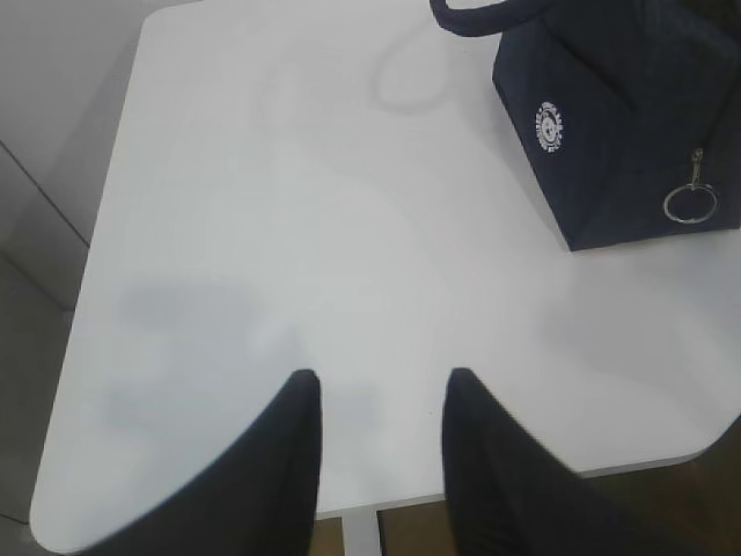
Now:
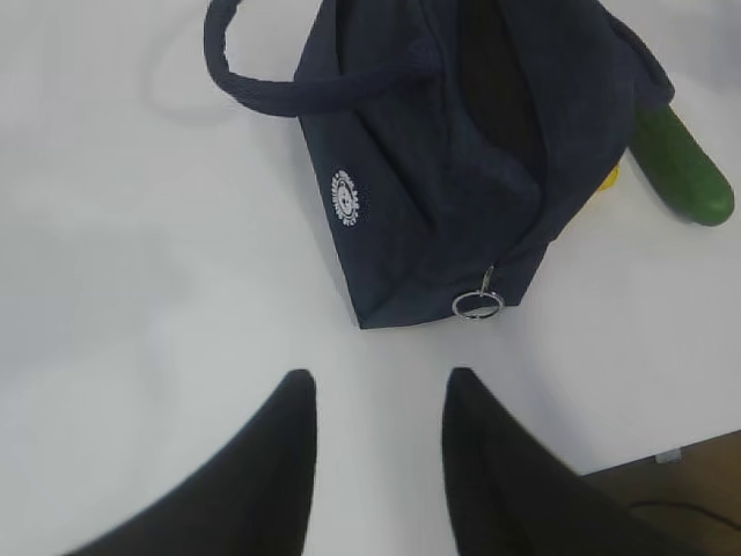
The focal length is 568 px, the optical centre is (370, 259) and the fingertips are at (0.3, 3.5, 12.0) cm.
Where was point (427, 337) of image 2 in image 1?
[639, 258]
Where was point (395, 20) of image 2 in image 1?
out of view
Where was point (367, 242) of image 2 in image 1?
[572, 157]
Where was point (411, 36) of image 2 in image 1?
out of view
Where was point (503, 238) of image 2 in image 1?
[706, 106]
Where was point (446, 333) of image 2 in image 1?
[660, 256]
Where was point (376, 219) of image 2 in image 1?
[580, 128]
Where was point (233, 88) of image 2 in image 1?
[451, 21]
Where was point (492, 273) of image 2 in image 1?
[702, 161]
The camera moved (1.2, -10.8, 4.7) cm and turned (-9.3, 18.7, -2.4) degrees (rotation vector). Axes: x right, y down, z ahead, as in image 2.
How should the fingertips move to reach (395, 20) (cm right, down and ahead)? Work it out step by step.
Match in image 1: out of view, so can't triangulate
Depth by eye ≈ 26.6 cm
Right of the camera = (x - centre x) × depth / focal length = (395 - 370) × 26.6 / 568 = 1.2 cm
Down from the camera = (y - centre y) × depth / focal length = (20 - 259) × 26.6 / 568 = -11.2 cm
From the fingertips = (right, down, depth) - fingertips = (1.2, -11.2, 26.6) - (0.3, 3.5, 12.0) = (0.9, -14.7, 14.6) cm
Would the fingertips close on that exact spot? no
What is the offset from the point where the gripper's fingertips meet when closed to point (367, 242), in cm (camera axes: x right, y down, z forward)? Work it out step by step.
Match in image 1: (572, 157)
Lens distortion: small
Without the rotation = (572, 157) rotated by (9.3, -18.7, 2.4) degrees = (388, 71)
Shift in y = 71 - 242 = -171 px
Pixels from centre = 71 - 259 = -188 px
Depth = (focal length × move down - pixels from centre × move ahead) / shift = (568 × (-10.8) - (-188) × 4.7) / (-171) = (-6134.4 - (-883.6)) / (-171) = -5250.8 / (-171) = 30.7 cm
Right of the camera = (x - centre x) × depth / focal length = (367 - 370) × 30.7 / 568 = -0.2 cm
Down from the camera = (y - centre y) × depth / focal length = (242 - 259) × 30.7 / 568 = -0.9 cm
From the fingertips = (right, down, depth) - fingertips = (-0.2, -0.9, 30.7) - (0.3, 3.5, 12.0) = (-0.5, -4.4, 18.7) cm
Would the fingertips close on that exact spot? no
